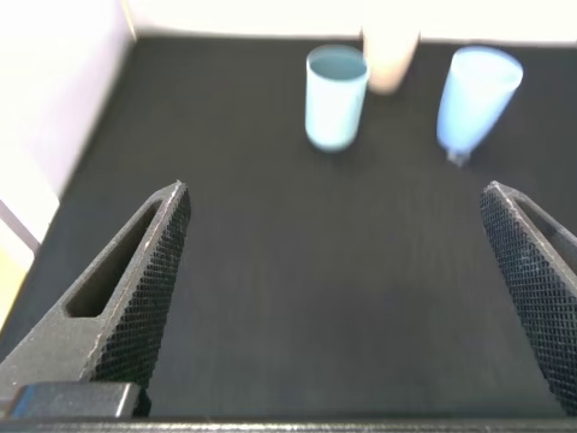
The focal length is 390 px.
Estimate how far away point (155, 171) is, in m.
0.47
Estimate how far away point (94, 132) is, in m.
0.51
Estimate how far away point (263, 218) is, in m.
0.42
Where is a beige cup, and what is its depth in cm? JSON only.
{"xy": [391, 58], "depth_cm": 53.2}
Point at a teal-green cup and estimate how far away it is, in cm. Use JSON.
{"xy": [335, 98], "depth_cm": 43.6}
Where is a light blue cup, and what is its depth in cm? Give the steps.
Location: (475, 98)
Opposite edges: (444, 87), (497, 118)
Span in pixels = sqrt((497 - 444)**2 + (118 - 87)**2) = 61 px
Real span ~ 6.9 cm
Depth = focal length * real span / span in pixels = 390 * 6.9 / 61 = 44.1 cm
